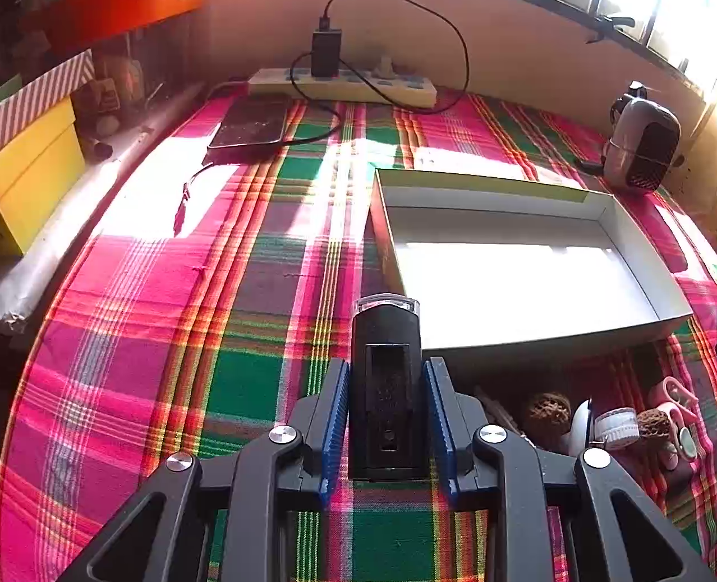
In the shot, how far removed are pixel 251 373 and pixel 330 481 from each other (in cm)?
11.6

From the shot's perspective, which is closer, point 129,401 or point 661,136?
point 129,401

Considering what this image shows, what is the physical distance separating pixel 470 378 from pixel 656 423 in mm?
124

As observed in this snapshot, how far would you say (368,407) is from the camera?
0.105m

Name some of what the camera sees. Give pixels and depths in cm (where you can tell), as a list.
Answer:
- open white box (497, 192): 26.2 cm
- yellow box (21, 180)
- orange planter (122, 7)
- white cap (618, 424): 13.9 cm
- power strip (340, 85): 39.8 cm
- dark phone (251, 124): 32.4 cm

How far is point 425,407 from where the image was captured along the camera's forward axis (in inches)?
4.14

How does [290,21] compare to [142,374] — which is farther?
[290,21]

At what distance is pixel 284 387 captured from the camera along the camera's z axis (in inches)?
6.79

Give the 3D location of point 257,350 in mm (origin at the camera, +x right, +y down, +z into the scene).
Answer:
(-56, 33, 184)

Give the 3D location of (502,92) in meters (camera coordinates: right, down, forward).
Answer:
(0.249, -0.352, 0.500)

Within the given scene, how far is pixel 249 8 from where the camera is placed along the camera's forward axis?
15.41 inches

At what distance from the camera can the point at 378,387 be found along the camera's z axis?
108 millimetres

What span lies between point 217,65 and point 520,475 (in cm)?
64.3

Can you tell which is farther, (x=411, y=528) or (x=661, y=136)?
(x=661, y=136)

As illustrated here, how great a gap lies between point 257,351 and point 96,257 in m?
0.165

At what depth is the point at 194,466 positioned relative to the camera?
66 mm

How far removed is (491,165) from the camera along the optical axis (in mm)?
332

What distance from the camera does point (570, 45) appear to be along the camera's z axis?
1.310 feet
